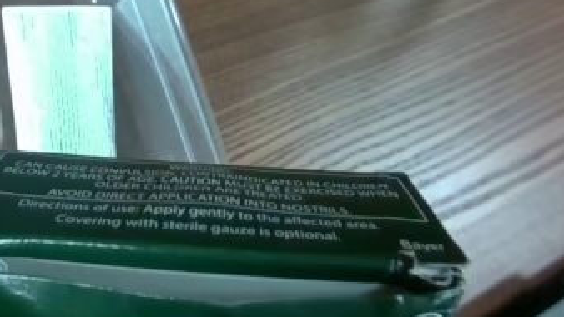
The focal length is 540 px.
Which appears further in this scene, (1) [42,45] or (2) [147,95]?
(2) [147,95]

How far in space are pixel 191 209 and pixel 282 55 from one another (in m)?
0.267

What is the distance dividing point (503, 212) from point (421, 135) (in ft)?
0.322

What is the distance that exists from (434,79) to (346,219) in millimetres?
327

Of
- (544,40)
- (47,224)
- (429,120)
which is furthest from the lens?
(544,40)

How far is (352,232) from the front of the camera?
7.0 centimetres

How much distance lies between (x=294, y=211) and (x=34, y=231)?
33 millimetres

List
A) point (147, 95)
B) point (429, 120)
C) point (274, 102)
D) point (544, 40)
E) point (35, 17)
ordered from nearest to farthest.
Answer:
point (35, 17) → point (147, 95) → point (274, 102) → point (429, 120) → point (544, 40)

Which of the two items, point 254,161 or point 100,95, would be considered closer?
point 100,95

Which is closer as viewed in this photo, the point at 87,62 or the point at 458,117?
the point at 87,62

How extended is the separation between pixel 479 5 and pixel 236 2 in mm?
179

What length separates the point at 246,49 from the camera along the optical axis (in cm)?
31.7

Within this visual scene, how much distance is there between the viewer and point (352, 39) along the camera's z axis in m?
0.348

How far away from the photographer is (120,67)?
0.286 metres

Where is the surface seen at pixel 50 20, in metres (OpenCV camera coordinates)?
(-0.106, -0.063, 0.234)

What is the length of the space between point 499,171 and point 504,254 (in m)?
0.065

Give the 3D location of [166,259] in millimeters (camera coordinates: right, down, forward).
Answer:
(-14, 12, 62)

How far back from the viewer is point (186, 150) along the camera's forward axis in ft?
1.018

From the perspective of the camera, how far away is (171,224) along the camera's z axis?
0.218 feet

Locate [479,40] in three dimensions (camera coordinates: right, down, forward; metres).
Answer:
(0.134, -0.082, 0.393)

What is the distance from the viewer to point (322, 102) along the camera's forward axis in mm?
346

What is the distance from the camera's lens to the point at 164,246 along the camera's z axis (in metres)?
0.062

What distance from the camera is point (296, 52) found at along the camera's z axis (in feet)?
1.088
